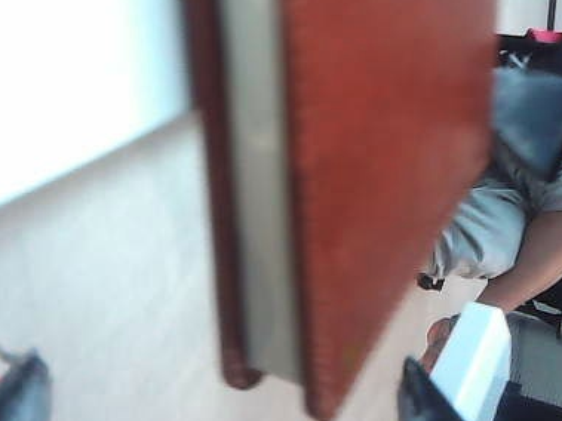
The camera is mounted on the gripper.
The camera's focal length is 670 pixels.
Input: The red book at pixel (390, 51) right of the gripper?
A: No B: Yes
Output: B
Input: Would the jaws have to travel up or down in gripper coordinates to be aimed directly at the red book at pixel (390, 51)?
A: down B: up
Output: B
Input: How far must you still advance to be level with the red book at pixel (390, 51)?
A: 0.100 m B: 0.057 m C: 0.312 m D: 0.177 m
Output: B
